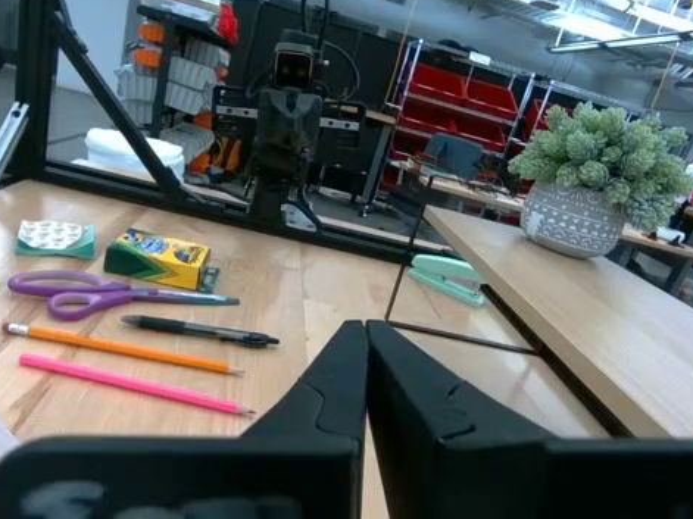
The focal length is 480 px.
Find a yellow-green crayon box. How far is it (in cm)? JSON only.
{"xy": [147, 256], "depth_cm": 49.3}
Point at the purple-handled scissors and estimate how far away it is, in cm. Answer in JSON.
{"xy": [93, 291], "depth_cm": 43.3}
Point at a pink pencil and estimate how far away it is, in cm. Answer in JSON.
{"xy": [30, 359], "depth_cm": 33.8}
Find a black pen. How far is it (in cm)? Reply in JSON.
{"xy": [252, 340], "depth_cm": 43.5}
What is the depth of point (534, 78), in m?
4.27
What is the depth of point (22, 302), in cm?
40.5
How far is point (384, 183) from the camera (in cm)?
399.5
